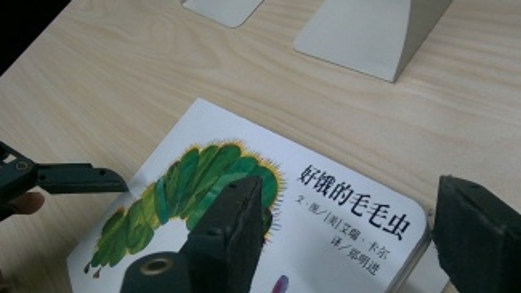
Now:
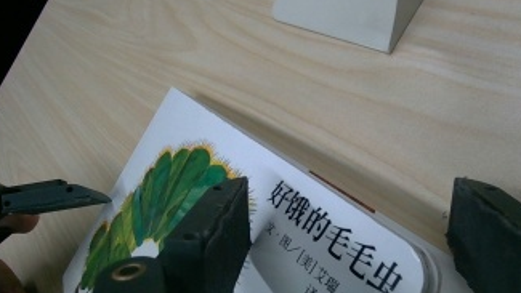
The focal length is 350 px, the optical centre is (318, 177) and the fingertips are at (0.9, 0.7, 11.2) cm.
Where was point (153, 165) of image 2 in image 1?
[178, 159]
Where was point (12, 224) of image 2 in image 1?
[18, 205]
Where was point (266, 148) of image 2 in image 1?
[297, 142]
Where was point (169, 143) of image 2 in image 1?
[196, 141]
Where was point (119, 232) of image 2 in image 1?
[139, 215]
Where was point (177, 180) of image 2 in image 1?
[206, 169]
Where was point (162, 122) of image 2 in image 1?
[188, 125]
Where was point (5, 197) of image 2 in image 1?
[41, 172]
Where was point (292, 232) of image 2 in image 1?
[320, 201]
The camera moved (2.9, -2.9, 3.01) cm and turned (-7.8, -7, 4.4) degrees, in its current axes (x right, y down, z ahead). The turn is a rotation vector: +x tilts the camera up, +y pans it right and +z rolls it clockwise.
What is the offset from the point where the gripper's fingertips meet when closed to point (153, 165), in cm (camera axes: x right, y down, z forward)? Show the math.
Match in image 1: (178, 159)
Lens distortion: small
Corrected for the turn = (178, 159) rotated by (7.8, 7, -4.4) degrees = (221, 121)
Shift in x = 221 - 153 = 68 px
Pixels from centre = 221 - 318 = -97 px
Depth = (focal length × move right - pixels from centre × move ahead) / shift = (350 × 2.9 - (-97) × 3.01) / 68 = (1015 - (-291.97)) / 68 = 1306.97 / 68 = 19.2 cm
Right of the camera = (x - centre x) × depth / focal length = (153 - 318) × 19.2 / 350 = -9.1 cm
Down from the camera = (y - centre y) × depth / focal length = (165 - 177) × 19.2 / 350 = -0.7 cm
Offset = (right, down, depth) - fingertips = (-9.1, -0.7, 19.2) - (0.9, 0.7, 11.2) = (-10.0, -1.4, 8.0) cm
Between the fingers? no
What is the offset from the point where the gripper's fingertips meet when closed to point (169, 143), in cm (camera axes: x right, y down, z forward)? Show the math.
Match in image 1: (196, 141)
Lens distortion: small
Corrected for the turn = (196, 141) rotated by (7.8, 7, -4.4) degrees = (236, 102)
Shift in x = 236 - 169 = 67 px
Pixels from centre = 236 - 318 = -82 px
Depth = (focal length × move right - pixels from centre × move ahead) / shift = (350 × 2.9 - (-82) × 3.01) / 67 = (1015 - (-246.82)) / 67 = 1261.82 / 67 = 18.8 cm
Right of the camera = (x - centre x) × depth / focal length = (169 - 318) × 18.8 / 350 = -8.0 cm
Down from the camera = (y - centre y) × depth / focal length = (143 - 177) × 18.8 / 350 = -1.8 cm
Offset = (right, down, depth) - fingertips = (-8.0, -1.8, 18.8) - (0.9, 0.7, 11.2) = (-8.9, -2.5, 7.6) cm
Between the fingers? no
